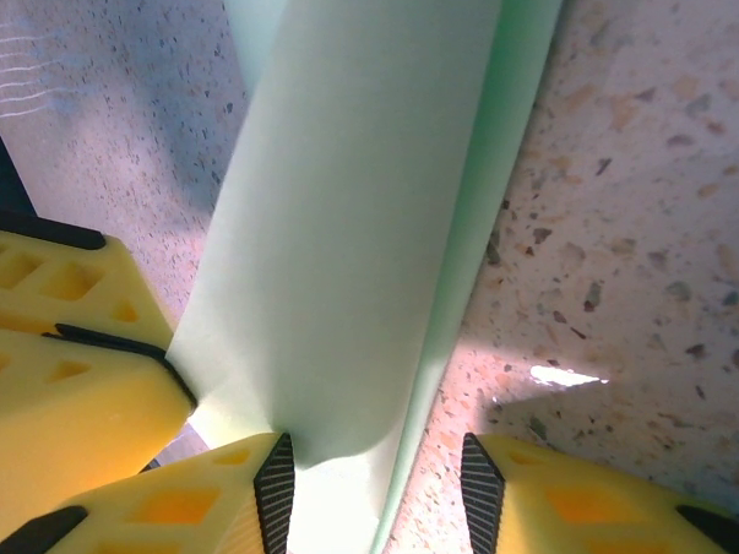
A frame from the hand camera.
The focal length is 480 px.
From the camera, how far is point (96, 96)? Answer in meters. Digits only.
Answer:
0.209
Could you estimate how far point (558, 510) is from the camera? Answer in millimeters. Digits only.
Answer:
65
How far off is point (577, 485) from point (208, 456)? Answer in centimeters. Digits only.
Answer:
5.7
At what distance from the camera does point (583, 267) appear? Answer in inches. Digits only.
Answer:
2.5
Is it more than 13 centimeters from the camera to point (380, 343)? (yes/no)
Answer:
no
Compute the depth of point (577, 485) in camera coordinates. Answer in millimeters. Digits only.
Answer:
69
